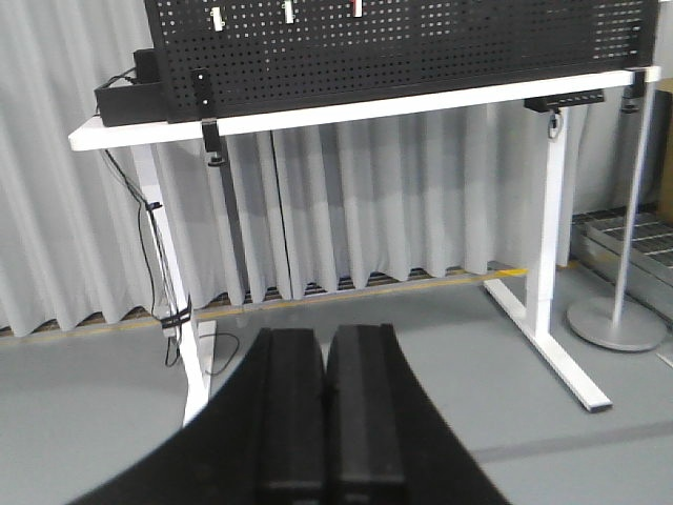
From the viewpoint of this photo, point (643, 328) is 5.3 ft away.
From the viewpoint of this photo, point (514, 309) is 5.8 ft away.
From the viewpoint of this photo, point (557, 320) is 5.7 ft away.
